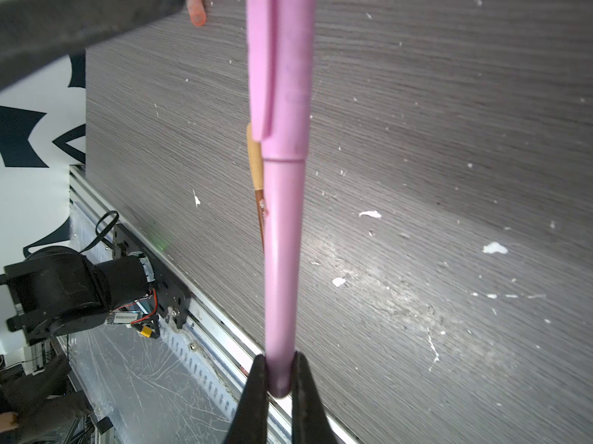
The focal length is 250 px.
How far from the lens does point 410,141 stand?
173 millimetres

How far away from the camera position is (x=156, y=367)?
1.335ft

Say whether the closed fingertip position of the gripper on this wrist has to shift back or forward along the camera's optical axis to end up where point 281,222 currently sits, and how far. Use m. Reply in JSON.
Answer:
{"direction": "back", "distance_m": 0.025}

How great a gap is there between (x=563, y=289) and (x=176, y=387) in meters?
0.46

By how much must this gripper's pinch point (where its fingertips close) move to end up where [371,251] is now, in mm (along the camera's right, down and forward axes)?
(62, -30, 102)

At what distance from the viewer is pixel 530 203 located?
147 millimetres

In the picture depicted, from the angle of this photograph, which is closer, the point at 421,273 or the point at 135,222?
the point at 421,273

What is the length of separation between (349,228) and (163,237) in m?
0.28

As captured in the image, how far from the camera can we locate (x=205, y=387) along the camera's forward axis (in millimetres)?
339

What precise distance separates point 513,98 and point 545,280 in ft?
0.32

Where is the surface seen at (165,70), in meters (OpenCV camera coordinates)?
(-0.161, -0.172, 0.296)

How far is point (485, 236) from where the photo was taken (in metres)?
0.16

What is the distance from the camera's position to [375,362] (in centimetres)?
20.8

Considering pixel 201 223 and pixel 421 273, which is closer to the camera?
pixel 421 273

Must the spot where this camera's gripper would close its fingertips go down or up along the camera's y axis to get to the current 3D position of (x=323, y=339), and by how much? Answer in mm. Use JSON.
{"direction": "down", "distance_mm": 51}

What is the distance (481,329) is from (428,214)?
0.08m

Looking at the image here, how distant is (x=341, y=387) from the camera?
22.8cm

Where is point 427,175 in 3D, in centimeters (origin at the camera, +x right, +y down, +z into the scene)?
(8.6, -2.8, 17.0)

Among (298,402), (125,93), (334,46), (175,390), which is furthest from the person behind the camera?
(175,390)

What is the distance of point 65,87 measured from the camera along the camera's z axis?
1.433 ft

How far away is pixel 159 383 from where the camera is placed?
40.9cm

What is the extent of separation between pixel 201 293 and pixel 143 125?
0.759ft

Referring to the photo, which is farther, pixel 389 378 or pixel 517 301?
pixel 389 378

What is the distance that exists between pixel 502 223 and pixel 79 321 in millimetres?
403

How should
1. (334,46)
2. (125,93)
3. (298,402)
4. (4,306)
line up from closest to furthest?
(298,402), (334,46), (4,306), (125,93)

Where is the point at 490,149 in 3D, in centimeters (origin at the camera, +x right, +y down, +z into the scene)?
(11.2, -4.0, 15.2)

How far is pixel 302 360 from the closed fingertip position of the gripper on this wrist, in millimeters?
12
